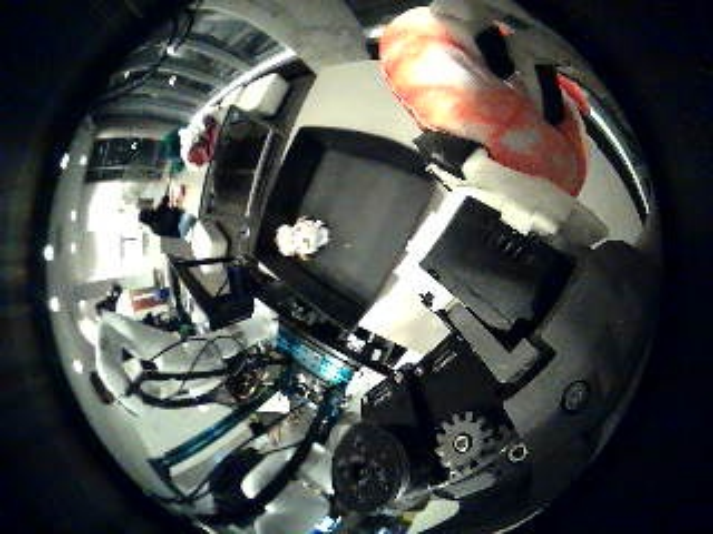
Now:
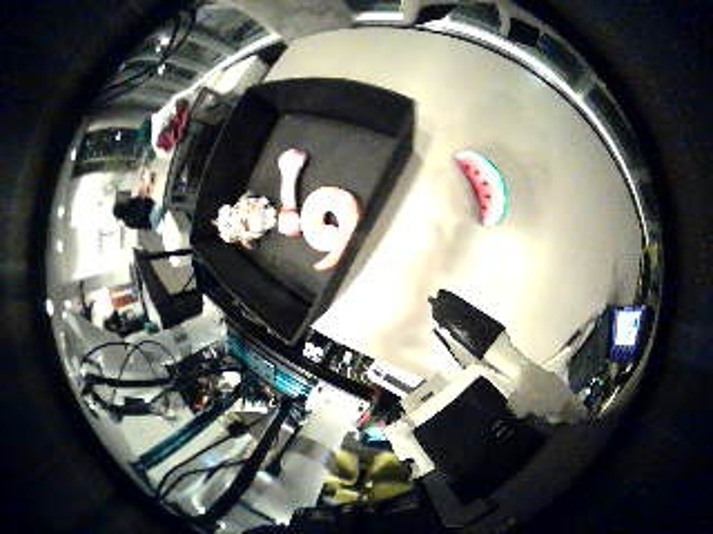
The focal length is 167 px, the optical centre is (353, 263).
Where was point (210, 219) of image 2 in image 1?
[272, 237]
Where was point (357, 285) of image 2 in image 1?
[396, 290]
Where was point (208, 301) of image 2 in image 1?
[260, 303]
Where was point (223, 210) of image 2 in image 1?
[282, 229]
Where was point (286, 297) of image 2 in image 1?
[338, 299]
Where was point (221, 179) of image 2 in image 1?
[279, 203]
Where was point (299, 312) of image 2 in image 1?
[351, 311]
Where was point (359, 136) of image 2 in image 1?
[394, 174]
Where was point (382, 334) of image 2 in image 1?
[413, 327]
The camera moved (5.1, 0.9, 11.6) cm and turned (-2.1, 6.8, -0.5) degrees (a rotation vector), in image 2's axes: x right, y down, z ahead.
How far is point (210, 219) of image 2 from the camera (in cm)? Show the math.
In image 1: (272, 237)
Lens distortion: too large to triangulate
Depth ~ 34.0 cm
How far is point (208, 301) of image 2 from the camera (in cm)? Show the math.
In image 1: (260, 303)
Lens distortion: too large to triangulate
Depth ~ 44.2 cm
